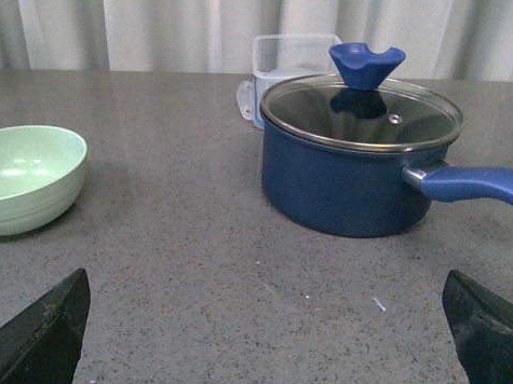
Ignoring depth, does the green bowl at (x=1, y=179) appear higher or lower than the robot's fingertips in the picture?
Higher
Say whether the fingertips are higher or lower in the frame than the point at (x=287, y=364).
Higher
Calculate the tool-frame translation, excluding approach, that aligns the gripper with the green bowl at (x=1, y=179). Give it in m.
Left 0.223 m, down 0.133 m
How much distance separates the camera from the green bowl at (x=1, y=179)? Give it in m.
0.414 m
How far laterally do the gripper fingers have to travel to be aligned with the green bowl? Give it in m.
Left 0.223 m
